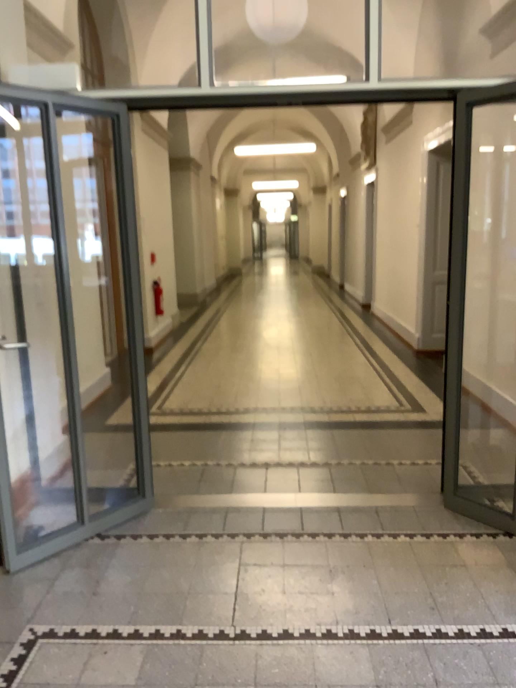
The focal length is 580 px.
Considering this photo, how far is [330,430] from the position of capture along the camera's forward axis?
14.5 feet

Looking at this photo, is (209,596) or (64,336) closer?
(209,596)

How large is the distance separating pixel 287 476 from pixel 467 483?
3.50 ft

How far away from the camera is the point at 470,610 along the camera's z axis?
2.28 m

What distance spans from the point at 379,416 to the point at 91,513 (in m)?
2.50

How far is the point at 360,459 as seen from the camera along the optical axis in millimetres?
3832

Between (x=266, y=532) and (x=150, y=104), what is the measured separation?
7.30 feet

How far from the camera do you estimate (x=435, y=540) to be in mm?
2803

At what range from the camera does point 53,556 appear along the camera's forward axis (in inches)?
108

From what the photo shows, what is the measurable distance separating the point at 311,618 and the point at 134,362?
149cm

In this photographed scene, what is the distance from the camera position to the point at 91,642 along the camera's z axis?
2162 mm

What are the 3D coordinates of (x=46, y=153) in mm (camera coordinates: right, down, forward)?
(-1013, -879, 2766)

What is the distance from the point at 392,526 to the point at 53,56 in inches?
157

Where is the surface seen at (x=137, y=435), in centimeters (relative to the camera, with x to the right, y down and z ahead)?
(-64, 53, 306)

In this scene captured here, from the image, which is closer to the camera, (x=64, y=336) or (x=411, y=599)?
(x=411, y=599)

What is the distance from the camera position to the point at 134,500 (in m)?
3.15

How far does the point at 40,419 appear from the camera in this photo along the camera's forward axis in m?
3.47

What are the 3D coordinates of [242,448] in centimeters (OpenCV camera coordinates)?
(-11, 80, 409)

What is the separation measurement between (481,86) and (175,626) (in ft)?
8.80

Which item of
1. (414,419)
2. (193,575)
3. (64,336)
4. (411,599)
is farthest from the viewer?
(414,419)

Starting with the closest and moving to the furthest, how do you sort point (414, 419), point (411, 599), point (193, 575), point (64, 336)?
point (411, 599)
point (193, 575)
point (64, 336)
point (414, 419)

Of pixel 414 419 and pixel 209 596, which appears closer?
pixel 209 596

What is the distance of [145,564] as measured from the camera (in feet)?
8.71
